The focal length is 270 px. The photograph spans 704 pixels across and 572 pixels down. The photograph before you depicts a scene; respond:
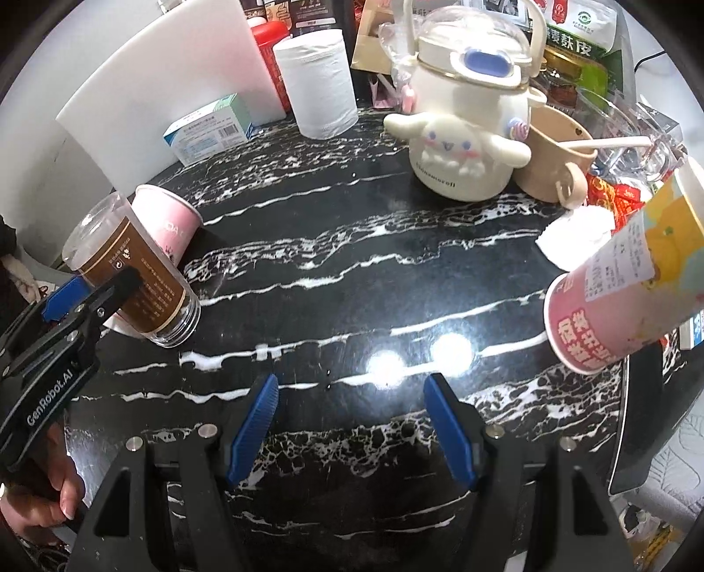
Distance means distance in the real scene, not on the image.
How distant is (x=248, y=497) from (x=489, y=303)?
0.240 metres

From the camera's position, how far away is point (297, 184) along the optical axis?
26.4 cm

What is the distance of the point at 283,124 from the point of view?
1.063ft

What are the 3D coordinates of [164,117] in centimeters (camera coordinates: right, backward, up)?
(-28.3, -26.4, 28.4)

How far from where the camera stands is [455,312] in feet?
0.621

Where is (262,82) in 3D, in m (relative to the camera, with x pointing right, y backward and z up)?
(-0.120, -0.261, 0.301)

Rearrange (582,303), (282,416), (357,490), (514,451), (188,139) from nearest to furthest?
(514,451)
(582,303)
(357,490)
(282,416)
(188,139)

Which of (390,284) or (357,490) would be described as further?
(390,284)

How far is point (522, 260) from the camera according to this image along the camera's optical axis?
194mm

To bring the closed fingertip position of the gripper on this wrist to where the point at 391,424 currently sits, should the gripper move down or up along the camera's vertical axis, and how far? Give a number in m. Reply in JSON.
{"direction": "down", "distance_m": 0.045}

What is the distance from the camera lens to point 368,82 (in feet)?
0.921

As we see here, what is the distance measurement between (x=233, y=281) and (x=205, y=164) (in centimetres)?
23.7

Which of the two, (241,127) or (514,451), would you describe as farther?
(241,127)

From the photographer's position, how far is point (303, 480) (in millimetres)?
162

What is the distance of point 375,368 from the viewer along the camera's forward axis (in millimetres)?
185

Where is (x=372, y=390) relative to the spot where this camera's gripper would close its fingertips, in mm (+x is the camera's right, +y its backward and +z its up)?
(14, -50, -24)

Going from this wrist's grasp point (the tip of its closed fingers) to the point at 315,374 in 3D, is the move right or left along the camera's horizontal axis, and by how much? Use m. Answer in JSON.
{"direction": "left", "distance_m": 0.026}

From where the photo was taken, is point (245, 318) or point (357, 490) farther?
point (245, 318)

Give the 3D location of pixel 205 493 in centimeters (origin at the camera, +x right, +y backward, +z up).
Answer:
(-3.6, -4.8, -4.7)

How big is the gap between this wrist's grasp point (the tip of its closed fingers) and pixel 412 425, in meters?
0.071

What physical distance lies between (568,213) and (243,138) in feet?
1.324

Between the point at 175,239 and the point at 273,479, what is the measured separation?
0.747 feet

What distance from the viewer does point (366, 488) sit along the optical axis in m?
0.154

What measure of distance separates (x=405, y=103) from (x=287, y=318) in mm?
189

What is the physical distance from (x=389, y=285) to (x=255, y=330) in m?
0.112

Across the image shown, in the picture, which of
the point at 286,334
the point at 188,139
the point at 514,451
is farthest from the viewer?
the point at 188,139

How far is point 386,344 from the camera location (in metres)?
0.189
